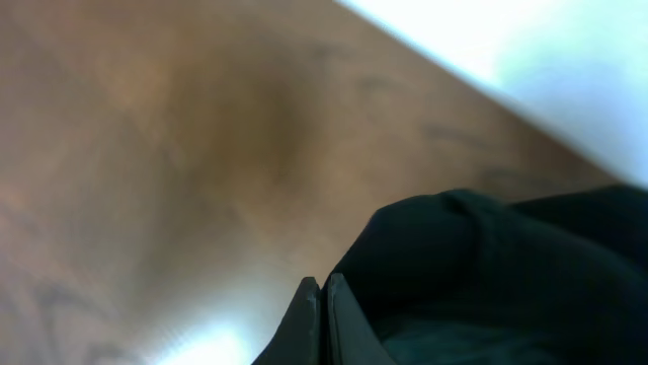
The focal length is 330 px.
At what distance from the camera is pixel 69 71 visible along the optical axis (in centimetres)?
48.6

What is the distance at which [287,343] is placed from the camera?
61mm

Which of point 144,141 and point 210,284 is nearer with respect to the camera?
point 210,284

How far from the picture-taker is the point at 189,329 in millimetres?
373

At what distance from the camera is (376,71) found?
1.529 ft

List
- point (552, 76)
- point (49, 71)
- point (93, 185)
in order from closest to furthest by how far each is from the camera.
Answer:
point (552, 76) → point (93, 185) → point (49, 71)

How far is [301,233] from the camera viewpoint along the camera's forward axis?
1.316ft

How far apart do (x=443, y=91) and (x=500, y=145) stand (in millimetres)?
104

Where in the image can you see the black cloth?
[486,265]

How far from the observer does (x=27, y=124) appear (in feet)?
1.511

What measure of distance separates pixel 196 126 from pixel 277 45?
0.169 metres

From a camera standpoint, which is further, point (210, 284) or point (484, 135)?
point (484, 135)

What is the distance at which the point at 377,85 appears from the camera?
1.506 ft

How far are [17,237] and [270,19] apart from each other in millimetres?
451

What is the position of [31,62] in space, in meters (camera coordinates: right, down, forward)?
(-0.438, -0.180, 0.493)

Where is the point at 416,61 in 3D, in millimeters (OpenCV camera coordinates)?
(137, -171, 468)

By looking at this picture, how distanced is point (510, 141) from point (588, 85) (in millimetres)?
100

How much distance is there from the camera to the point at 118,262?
39.8cm
